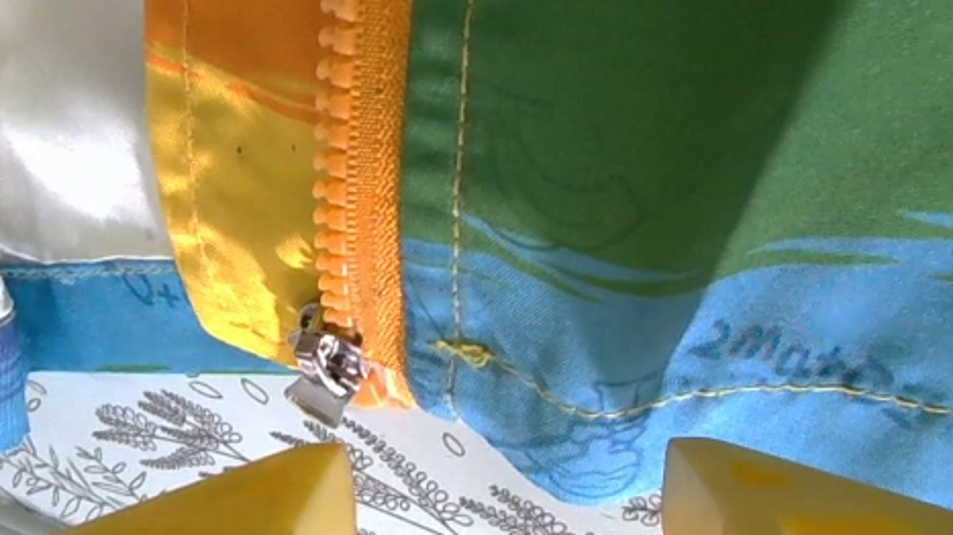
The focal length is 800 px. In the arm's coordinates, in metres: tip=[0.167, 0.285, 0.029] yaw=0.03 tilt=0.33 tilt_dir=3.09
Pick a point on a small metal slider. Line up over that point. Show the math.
Small metal slider: at (327, 362)
Where the gripper would land: (531, 431)
Gap right in the image ≈ -0.026 m
Gap up in the image ≈ 0.008 m
Image right, in the arm's axes = (cos(yaw), sin(yaw)) = (cos(0.03), sin(0.03)) = (1.000, 0.030)
Image up, in the arm's axes = (-sin(yaw), cos(yaw)) = (-0.030, 1.000)
Move = gap right × image right + gap up × image up = -0.026 × (1.000, 0.030) + 0.008 × (-0.030, 1.000) = (-0.026, 0.007) m
Goal = tip + move = (0.167, 0.285) + (-0.026, 0.007) = (0.141, 0.292) m
Length of the move = √((-0.026)² + 0.007²) = 0.027 m
Lined up before the move (within 0.02 m)? 0.027 ≥ 0.02, so no
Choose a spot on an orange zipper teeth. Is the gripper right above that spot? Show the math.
Orange zipper teeth: at (352, 35)
Where the gripper would land: (531, 431)
Gap right in the image ≈ -0.018 m
Gap up in the image ≈ 0.051 m
Image right, in the arm's axes = (cos(yaw), sin(yaw)) = (cos(0.03), sin(0.03)) = (1.000, 0.030)
Image up, in the arm's axes = (-sin(yaw), cos(yaw)) = (-0.030, 1.000)
Move = gap right × image right + gap up × image up = -0.018 × (1.000, 0.030) + 0.051 × (-0.030, 1.000) = (-0.020, 0.050) m
Goal = tip + move = (0.167, 0.285) + (-0.020, 0.050) = (0.147, 0.335) m
Length of the move = √((-0.020)² + 0.050²) = 0.054 m
Lined up (within 0.02 m)? 0.054 ≥ 0.02, so no
